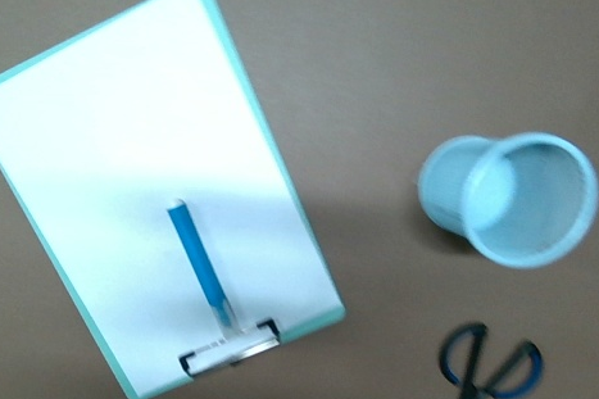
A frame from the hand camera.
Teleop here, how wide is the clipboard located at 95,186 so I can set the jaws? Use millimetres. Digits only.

222

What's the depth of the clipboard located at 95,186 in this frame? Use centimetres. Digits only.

42.4

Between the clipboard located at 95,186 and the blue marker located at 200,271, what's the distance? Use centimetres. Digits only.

11.5

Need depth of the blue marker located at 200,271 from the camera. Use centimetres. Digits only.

43.0

